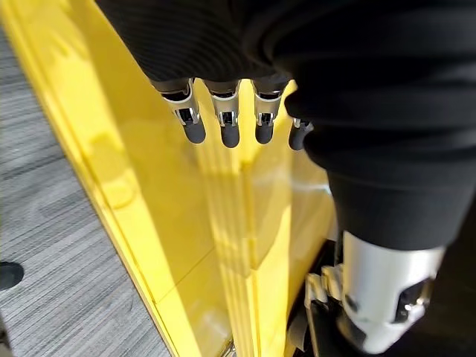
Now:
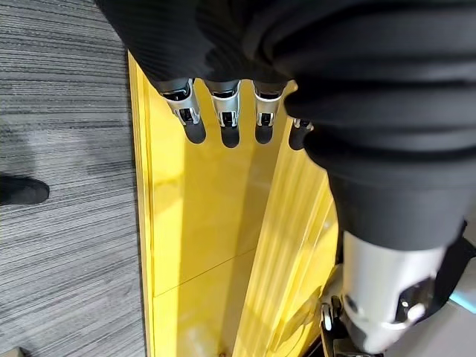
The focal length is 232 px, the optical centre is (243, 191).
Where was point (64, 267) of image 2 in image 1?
[58, 309]
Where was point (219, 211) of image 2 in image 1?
[189, 207]
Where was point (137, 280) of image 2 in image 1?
[135, 294]
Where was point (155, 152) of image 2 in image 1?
[102, 176]
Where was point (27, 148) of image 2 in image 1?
out of view
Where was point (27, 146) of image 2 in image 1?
out of view
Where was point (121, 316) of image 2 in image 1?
[134, 330]
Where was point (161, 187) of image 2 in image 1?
[120, 203]
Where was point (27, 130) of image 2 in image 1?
out of view
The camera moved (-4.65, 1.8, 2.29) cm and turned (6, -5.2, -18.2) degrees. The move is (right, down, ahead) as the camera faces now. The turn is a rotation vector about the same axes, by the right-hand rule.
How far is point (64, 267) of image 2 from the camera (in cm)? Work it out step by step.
Match in image 1: (58, 309)
Lens distortion: small
Without the rotation = (58, 309) rotated by (-6, 5.2, 18.2) degrees = (53, 271)
Parallax in x = 53 − 64 = -11 px
Pixels from centre = 53 − 243 = -190 px
Depth = (focal length × move right − pixels from centre × move ahead) / parallax = (232 × (-4.65) − (-190) × 2.29) / (-11) = (-1078.8 − (-435.1)) / (-11) = -643.7 / (-11) = 58.5 cm
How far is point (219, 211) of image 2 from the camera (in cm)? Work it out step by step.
Match in image 1: (189, 207)
Lens distortion: small
Without the rotation = (189, 207) rotated by (-6, 5.2, 18.2) degrees = (204, 216)
Parallax in x = 204 − 219 = -15 px
Pixels from centre = 204 − 243 = -39 px
Depth = (focal length × move right − pixels from centre × move ahead) / parallax = (232 × (-4.65) − (-39) × 2.29) / (-15) = (-1078.8 − (-89.31)) / (-15) = -989.49 / (-15) = 66.0 cm
